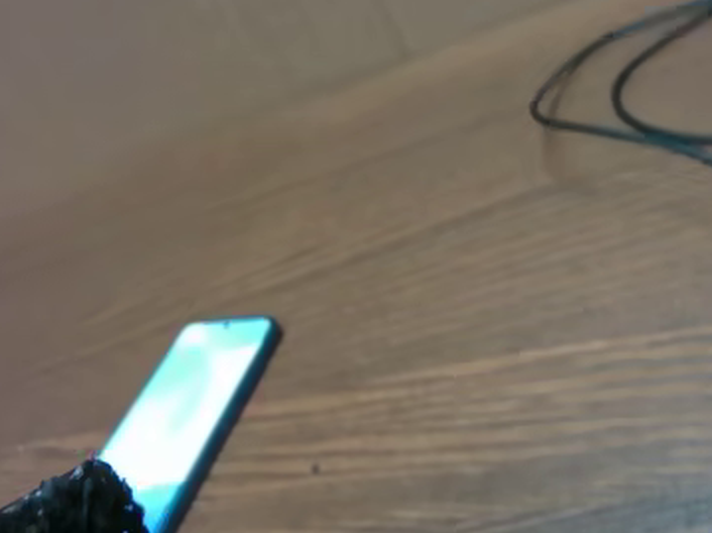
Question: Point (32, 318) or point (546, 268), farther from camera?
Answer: point (32, 318)

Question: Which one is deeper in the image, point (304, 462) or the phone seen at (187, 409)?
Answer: the phone seen at (187, 409)

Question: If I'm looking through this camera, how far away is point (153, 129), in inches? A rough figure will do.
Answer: 28 inches

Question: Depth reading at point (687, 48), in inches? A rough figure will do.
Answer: 15 inches

